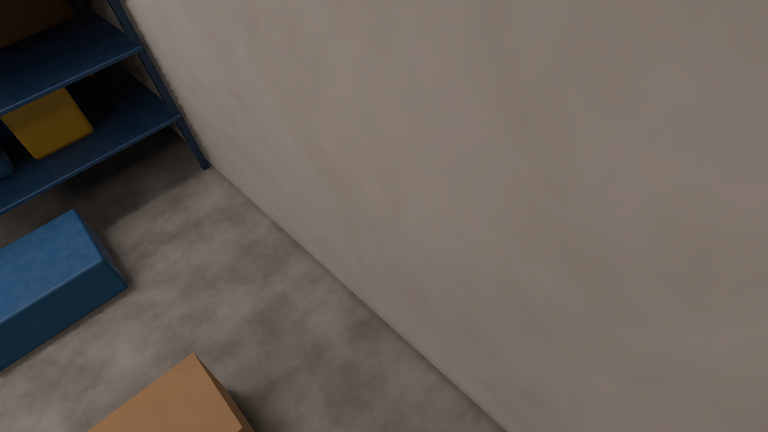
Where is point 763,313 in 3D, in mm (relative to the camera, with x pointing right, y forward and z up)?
(579, 752, -149)

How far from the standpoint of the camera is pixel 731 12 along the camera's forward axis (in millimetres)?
557

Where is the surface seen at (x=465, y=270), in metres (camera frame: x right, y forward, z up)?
(0.240, 1.449, -0.160)

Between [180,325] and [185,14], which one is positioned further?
[180,325]

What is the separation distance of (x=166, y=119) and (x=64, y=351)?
1.550 m

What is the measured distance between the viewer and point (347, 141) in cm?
156.6

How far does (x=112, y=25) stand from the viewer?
3327 millimetres

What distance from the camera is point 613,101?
2.428 feet

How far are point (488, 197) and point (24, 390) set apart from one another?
2.706 m

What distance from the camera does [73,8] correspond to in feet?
12.307

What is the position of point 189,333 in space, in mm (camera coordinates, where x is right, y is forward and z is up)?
(-1037, 2626, -626)

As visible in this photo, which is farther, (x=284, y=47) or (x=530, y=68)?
(x=284, y=47)

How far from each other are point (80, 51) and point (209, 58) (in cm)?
147.6

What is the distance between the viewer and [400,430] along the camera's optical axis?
207.5cm

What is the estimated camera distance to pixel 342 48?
1.260 m

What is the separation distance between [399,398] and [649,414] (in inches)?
47.89

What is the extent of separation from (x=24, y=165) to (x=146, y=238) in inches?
36.28

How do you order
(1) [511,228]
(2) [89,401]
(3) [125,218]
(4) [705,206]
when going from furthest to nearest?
(3) [125,218]
(2) [89,401]
(1) [511,228]
(4) [705,206]

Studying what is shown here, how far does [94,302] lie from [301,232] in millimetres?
1271

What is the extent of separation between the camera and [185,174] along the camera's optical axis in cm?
366.9

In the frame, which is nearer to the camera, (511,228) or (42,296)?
(511,228)

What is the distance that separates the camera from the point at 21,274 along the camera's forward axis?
2.769m

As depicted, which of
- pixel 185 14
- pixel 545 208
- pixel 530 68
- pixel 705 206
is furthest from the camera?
pixel 185 14
